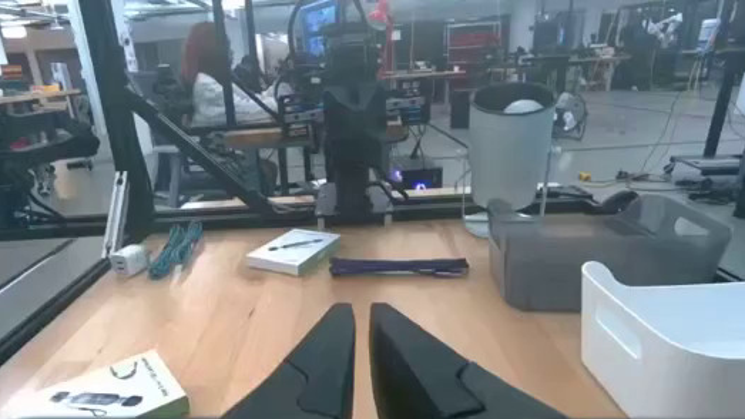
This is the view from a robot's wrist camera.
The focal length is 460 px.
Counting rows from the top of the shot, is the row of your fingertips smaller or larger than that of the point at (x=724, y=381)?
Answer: Smaller.
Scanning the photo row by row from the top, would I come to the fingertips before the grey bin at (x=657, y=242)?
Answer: No.
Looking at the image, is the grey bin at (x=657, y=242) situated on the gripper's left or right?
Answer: Right.
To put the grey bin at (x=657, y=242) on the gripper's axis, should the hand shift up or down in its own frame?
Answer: Down.
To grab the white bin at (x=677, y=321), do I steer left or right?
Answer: Right.
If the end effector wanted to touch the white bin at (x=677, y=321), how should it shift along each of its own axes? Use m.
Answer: 0.291 meters to the right, 0.128 meters down, 0.242 meters forward.
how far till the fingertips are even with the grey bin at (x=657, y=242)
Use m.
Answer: 0.299 meters.
